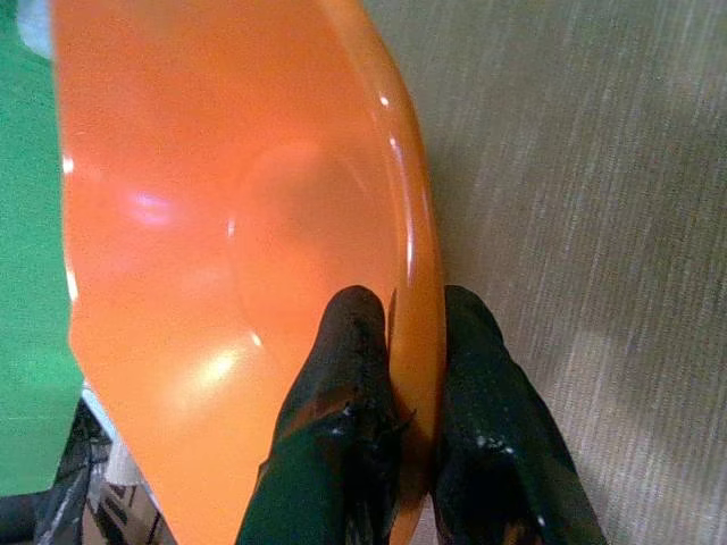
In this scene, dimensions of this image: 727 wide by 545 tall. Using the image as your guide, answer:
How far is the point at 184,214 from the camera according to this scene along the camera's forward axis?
192 mm

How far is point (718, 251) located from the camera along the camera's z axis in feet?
0.333

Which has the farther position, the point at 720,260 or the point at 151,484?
the point at 151,484

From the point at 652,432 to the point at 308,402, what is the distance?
0.289ft

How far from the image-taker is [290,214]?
0.161 m

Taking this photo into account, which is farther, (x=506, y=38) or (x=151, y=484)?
(x=151, y=484)

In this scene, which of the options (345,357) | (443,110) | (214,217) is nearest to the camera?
(345,357)

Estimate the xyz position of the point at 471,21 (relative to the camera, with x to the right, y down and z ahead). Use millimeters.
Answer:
(36, -83, 151)

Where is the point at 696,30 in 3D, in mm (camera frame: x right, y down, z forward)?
(80, -58, 110)

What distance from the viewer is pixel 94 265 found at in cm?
20.2

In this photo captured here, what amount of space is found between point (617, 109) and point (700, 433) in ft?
0.263

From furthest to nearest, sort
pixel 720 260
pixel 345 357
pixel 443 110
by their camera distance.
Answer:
1. pixel 443 110
2. pixel 720 260
3. pixel 345 357

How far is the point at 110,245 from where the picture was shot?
201 mm

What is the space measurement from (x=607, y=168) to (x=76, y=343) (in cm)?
21.5

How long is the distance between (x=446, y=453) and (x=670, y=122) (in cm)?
10.0

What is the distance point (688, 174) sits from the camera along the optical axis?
0.107 metres

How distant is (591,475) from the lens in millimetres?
113

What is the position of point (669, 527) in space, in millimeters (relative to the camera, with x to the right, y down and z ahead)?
(68, 57, 102)

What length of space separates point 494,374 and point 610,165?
0.082 metres

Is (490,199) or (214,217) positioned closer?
(490,199)

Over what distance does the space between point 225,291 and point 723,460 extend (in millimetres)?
168

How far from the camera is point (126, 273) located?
20.2 cm

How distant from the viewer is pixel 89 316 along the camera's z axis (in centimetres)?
20.3
